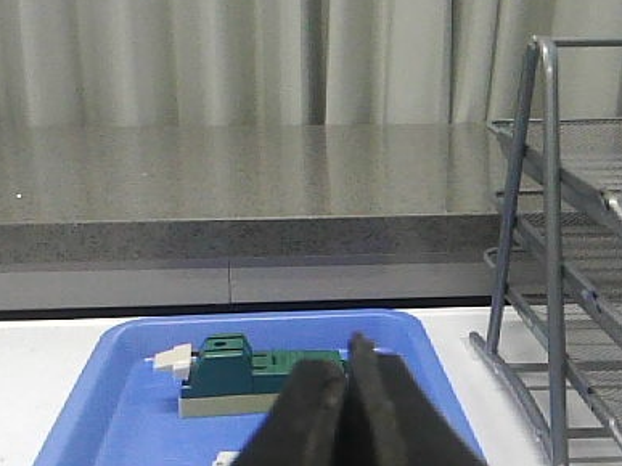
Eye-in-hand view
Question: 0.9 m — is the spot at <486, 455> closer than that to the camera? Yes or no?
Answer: Yes.

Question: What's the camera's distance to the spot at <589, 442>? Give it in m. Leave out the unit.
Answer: 0.536

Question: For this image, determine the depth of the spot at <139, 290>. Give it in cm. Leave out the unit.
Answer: 77.5

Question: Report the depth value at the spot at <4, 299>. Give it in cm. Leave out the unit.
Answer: 77.6

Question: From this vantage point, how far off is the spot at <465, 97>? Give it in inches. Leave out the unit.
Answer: 49.4

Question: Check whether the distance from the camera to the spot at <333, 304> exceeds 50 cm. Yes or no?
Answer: Yes.

